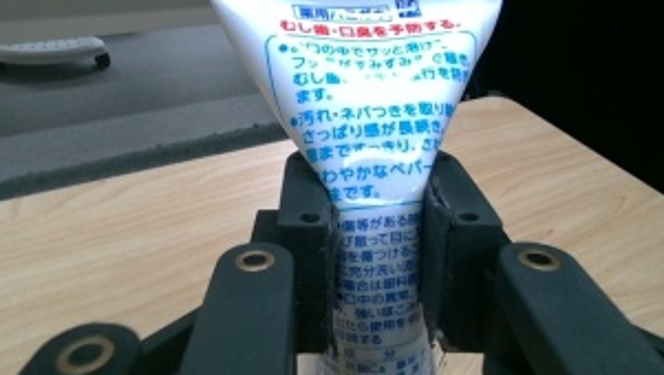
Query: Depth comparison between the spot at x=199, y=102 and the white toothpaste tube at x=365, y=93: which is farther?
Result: the spot at x=199, y=102
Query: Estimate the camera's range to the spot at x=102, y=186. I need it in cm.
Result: 35.0 centimeters
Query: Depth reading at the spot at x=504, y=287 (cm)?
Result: 7.1 centimeters
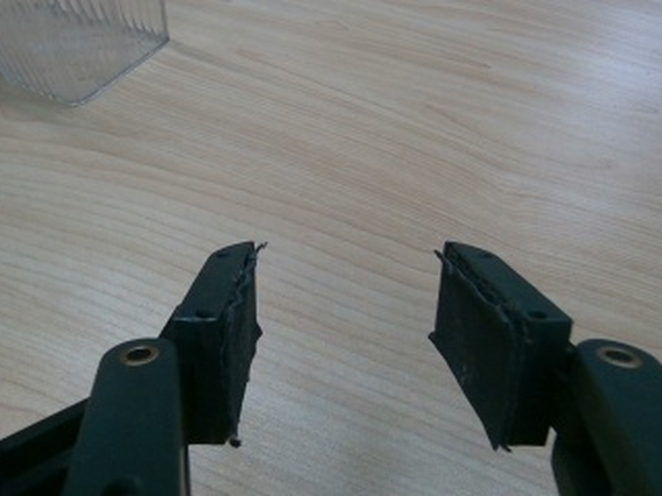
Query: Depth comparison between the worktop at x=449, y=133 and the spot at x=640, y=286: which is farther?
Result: the worktop at x=449, y=133
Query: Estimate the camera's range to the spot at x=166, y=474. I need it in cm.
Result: 4.7 centimeters
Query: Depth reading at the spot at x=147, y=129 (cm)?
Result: 21.6 centimeters
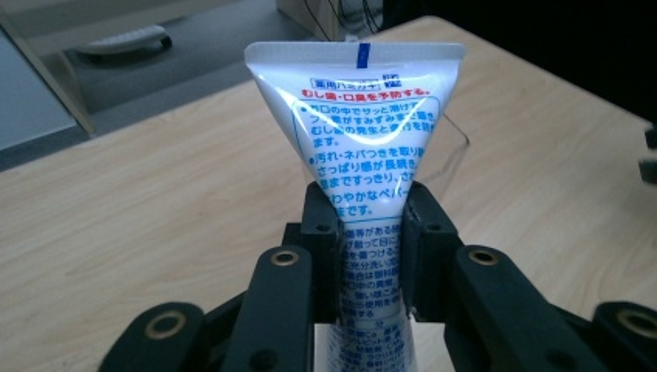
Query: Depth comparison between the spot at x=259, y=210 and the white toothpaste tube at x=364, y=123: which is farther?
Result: the spot at x=259, y=210
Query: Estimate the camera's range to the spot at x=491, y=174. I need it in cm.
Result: 36.9 centimeters
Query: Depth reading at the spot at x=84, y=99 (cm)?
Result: 149.3 centimeters
